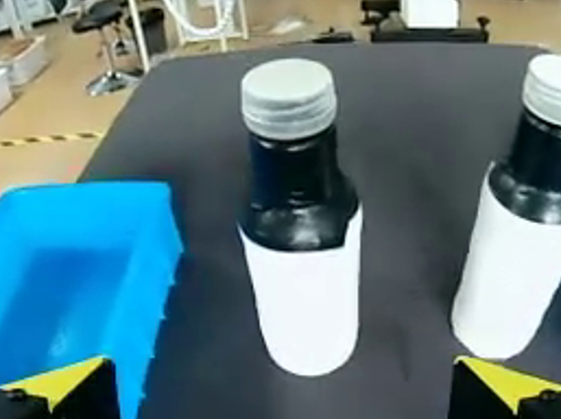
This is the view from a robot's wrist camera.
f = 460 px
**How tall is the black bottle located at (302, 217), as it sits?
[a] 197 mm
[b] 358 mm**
a

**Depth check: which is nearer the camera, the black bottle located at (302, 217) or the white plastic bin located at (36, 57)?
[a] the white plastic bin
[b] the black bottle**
b

